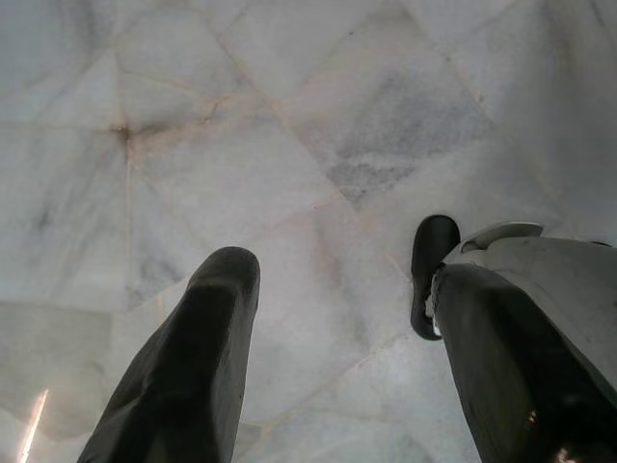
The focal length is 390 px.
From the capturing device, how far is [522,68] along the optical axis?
59.5 centimetres

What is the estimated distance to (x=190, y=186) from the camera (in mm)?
667

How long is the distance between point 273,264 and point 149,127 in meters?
0.313

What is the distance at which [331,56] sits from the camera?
2.034ft

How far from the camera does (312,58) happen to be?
62.3 centimetres

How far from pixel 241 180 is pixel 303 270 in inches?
7.12

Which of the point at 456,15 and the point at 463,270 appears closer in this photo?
the point at 463,270

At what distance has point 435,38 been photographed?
60.2cm

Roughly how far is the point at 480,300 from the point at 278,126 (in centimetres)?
59.8

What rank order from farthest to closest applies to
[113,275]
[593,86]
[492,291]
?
[113,275] > [593,86] > [492,291]

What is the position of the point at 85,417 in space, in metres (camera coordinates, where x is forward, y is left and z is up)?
(0.733, 0.423, -0.343)

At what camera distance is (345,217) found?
63.8 centimetres

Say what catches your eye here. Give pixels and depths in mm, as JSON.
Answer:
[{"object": "marble floor", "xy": [241, 125], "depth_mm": 647}]

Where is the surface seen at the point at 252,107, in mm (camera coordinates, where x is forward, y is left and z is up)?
(642, 98, 205)

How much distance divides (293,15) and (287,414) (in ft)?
2.165

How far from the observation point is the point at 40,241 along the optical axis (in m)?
0.709

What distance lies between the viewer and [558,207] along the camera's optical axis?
0.607 meters

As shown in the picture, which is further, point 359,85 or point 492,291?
point 359,85
